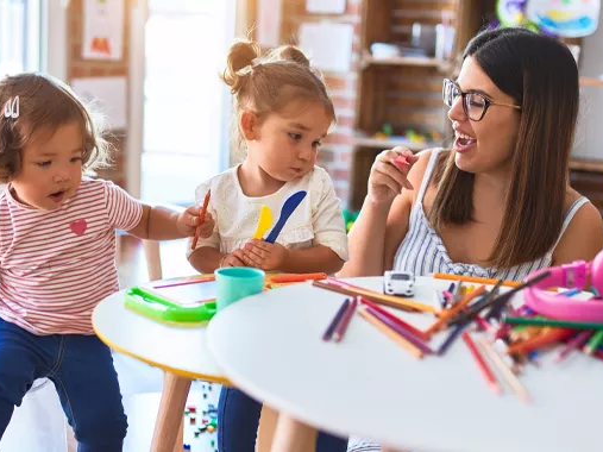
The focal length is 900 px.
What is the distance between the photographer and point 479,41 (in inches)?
66.4

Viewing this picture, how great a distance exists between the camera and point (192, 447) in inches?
79.6

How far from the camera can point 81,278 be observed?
1550mm

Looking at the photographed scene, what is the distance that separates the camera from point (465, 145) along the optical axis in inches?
64.6

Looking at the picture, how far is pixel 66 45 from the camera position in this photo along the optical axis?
11.7ft

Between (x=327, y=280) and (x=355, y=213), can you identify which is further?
(x=355, y=213)

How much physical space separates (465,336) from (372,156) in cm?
346

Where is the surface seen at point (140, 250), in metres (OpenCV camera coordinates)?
(-0.68, 0.10, 3.85)

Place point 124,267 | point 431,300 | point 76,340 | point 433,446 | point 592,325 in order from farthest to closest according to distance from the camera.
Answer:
1. point 124,267
2. point 76,340
3. point 431,300
4. point 592,325
5. point 433,446

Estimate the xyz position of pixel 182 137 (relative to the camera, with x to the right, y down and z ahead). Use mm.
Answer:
(-768, -572, 5829)

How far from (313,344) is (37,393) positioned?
922mm

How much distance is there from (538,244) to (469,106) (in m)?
0.28

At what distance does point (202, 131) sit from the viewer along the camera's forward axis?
583 centimetres

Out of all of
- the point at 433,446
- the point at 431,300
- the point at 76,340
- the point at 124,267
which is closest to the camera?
the point at 433,446

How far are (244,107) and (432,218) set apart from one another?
421mm

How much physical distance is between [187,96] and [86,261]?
4.62 meters

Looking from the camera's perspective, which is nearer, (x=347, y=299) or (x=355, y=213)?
(x=347, y=299)

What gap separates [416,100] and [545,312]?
356cm

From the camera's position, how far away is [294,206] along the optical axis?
152 cm

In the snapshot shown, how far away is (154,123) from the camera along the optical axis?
5.97m

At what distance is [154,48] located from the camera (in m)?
5.33

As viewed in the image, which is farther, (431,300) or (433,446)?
(431,300)

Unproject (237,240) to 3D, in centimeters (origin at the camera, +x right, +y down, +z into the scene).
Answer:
(-12, 3, 164)
